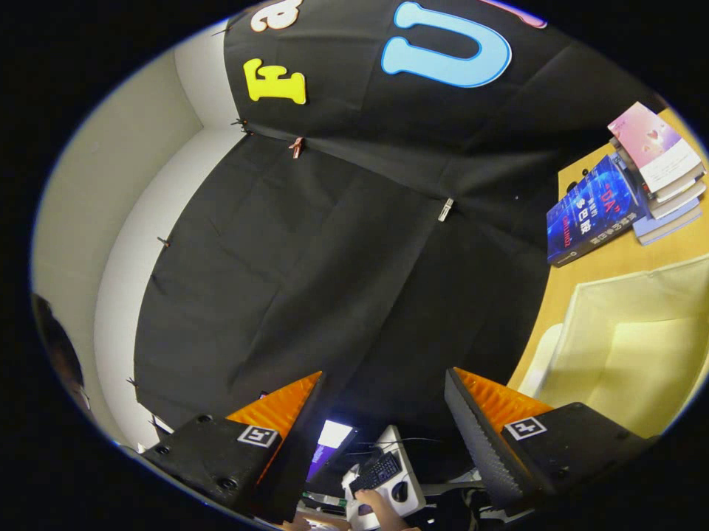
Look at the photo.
**Question:** If I drew a straight line from the table at (560, 292) to the spot at (507, 185), how long would it be?
**Answer:** approx. 55.3 centimeters

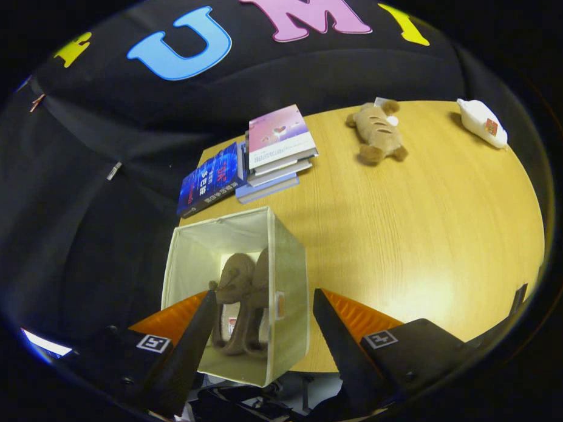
**Question:** If I drew a straight line from the spot at (232, 206) to the open storage box at (291, 263), how long would it be?
**Answer:** approx. 30.7 centimeters

